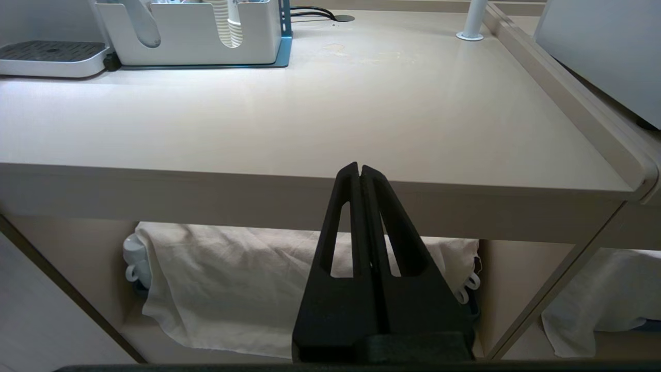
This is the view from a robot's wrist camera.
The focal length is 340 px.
Q1. Pick the farther one: the white cloth located at (232,279) or pixel (47,281). Tell me briefly.
A1. Farther: the white cloth located at (232,279)

Q2. what depth is pixel (643,264) at
Round it. Tell me briefly.
A2. It's about 63 cm away.

Q3. How far is pixel (23,152) from where the picture was taken? Round it. Tell me briefly.
A3. It's about 41 cm away.

Q4. Distance of pixel (162,218) from the lens? Round it. Tell me briefly.
A4. I'd say 45 cm.

Q5. What is the distance between pixel (643,264) and the white cloth located at (232,279), measured point to point? Round it. Tell me briefly.
A5. That's roughly 80 cm.

Q6. What's the camera's distance to pixel (524,273)? Round it. Tell me briefly.
A6. Pixel (524,273) sits about 57 cm away.

Q7. Camera-to-pixel (201,87) range? Round it. Tell me briefly.
A7. Pixel (201,87) sits about 55 cm away.

Q8. Depth estimate for pixel (139,296), please. Round it. Tell me briefly.
A8. Estimated at 81 cm.

